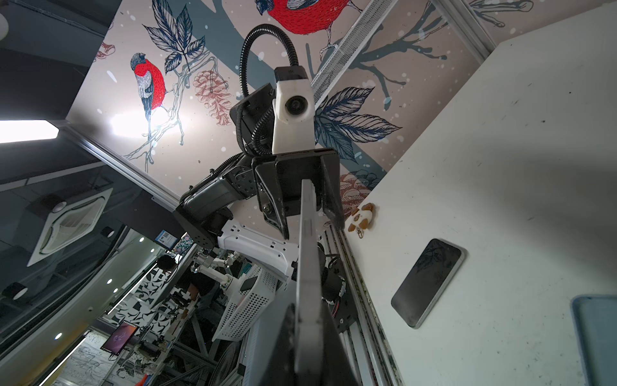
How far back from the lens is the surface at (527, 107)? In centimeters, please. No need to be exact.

About 42 centimetres.

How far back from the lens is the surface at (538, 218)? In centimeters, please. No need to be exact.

About 30 centimetres.

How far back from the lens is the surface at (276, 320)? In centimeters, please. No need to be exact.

About 75 centimetres.

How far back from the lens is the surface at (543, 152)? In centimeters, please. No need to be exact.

About 35 centimetres.

